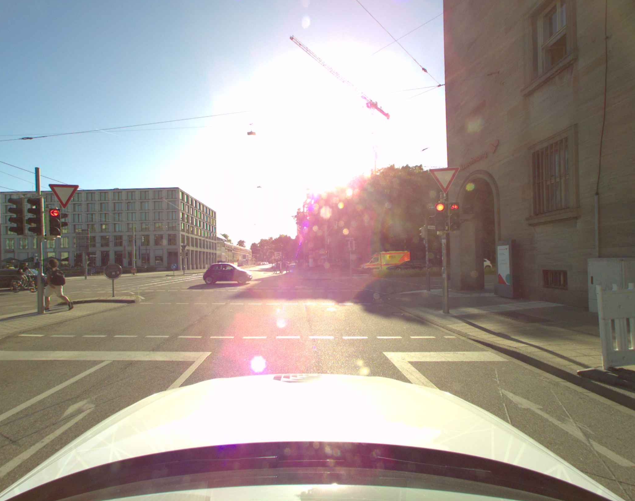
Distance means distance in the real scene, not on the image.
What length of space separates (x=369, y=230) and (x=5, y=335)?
3887 centimetres

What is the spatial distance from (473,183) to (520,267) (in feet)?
15.0

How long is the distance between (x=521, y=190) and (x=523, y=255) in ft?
6.95

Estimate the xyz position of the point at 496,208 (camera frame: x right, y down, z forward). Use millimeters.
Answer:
(6527, -1501, 11677)

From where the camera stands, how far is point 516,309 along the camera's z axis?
28.2 ft

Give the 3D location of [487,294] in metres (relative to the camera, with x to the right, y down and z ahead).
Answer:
(6.29, 1.65, 11.67)

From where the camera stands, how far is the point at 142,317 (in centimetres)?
807

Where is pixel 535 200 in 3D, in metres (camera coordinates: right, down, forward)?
(6.67, -1.51, 9.87)

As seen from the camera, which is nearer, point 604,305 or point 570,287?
point 604,305

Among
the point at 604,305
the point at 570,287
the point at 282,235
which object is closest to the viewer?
the point at 604,305

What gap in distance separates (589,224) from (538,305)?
7.85 ft

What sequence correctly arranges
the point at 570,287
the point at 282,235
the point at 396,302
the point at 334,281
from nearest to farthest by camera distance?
the point at 570,287 → the point at 396,302 → the point at 334,281 → the point at 282,235

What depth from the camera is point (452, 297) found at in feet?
37.8

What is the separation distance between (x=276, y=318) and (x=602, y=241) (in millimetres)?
8338

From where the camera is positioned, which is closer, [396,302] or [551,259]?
[551,259]

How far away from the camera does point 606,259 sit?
7402 mm

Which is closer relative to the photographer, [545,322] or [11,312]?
[545,322]

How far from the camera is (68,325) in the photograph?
6.89 m

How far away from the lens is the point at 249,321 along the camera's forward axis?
7731 millimetres

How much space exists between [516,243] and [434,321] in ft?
16.2

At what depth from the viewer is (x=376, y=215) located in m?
43.5

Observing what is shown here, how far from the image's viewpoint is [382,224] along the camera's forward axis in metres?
43.3

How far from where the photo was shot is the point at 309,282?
21.6 m
